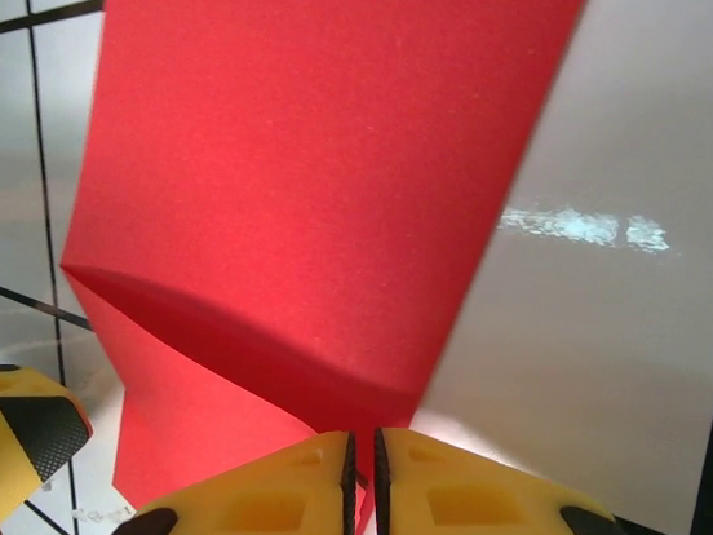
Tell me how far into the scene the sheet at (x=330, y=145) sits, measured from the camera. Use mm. 107 mm
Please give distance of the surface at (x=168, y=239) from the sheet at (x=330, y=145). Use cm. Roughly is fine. 6 cm
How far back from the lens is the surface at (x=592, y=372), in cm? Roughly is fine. 8 cm
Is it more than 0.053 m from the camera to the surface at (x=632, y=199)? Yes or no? yes
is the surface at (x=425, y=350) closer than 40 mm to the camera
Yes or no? no
